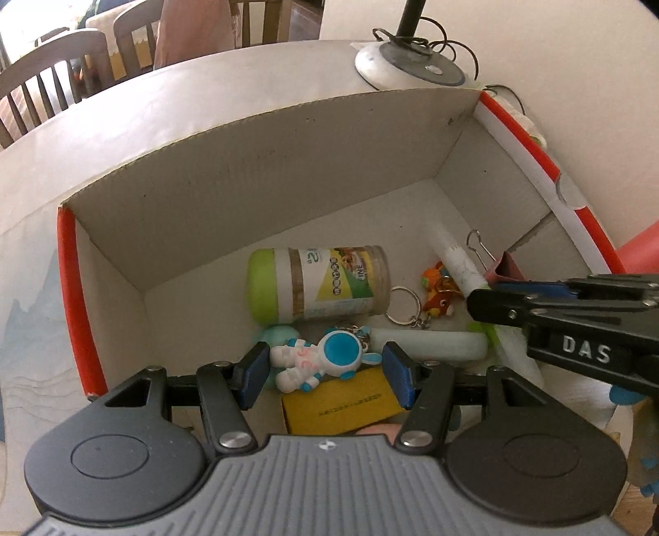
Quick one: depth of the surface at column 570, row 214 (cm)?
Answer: 15.5
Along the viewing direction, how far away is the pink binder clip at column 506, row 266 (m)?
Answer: 0.184
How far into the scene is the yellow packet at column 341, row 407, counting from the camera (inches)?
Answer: 5.9
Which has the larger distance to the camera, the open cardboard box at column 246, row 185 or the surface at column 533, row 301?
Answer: open cardboard box at column 246, row 185
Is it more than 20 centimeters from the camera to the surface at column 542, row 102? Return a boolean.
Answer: true
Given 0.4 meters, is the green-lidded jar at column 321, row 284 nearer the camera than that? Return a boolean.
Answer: true
